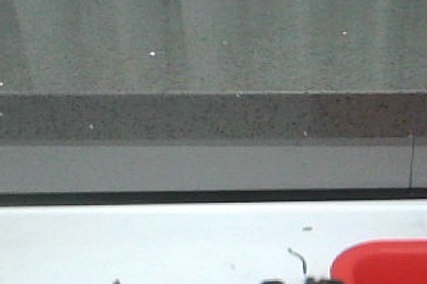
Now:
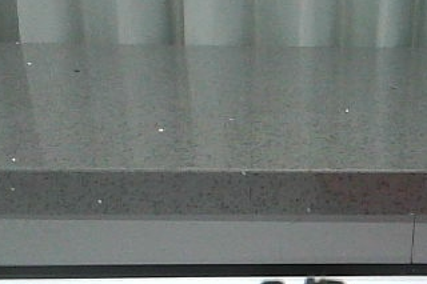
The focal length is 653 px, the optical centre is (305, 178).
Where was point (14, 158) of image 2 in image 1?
[1, 82]
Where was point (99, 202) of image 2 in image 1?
[90, 126]
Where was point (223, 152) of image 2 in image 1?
[216, 75]
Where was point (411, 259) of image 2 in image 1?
[410, 183]
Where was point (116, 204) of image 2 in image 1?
[108, 130]
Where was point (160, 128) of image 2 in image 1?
[152, 52]
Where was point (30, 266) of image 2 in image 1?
[23, 193]
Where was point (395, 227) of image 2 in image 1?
[394, 150]
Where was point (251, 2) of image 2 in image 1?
out of view
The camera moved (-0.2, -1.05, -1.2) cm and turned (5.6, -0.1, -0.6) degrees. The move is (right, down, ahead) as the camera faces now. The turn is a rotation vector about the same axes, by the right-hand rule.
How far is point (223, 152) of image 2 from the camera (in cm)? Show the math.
In image 1: (216, 75)
Lens distortion: small
With the camera's turn undone = (216, 75) rotated by (-5.6, 0.1, 0.6) degrees = (219, 139)
Shift in y = 139 - 152 = -13 px
Pixels from centre = 139 - 178 = -39 px
Depth = (focal length × move down - pixels from centre × move ahead) / shift = (653 × (-1.05) - (-39) × (-1.2)) / (-13) = (-685.65 - 46.8) / (-13) = -732.45 / (-13) = 56.3 cm
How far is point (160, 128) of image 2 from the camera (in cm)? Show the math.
In image 1: (152, 52)
Lens distortion: small
With the camera's turn undone = (152, 52) rotated by (-5.6, 0.1, 0.6) degrees = (156, 116)
Shift in y = 116 - 128 = -12 px
Pixels from centre = 116 - 178 = -62 px
Depth = (focal length × move down - pixels from centre × move ahead) / shift = (653 × (-1.05) - (-62) × (-1.2)) / (-12) = (-685.65 - 74.4) / (-12) = -760.05 / (-12) = 63.3 cm
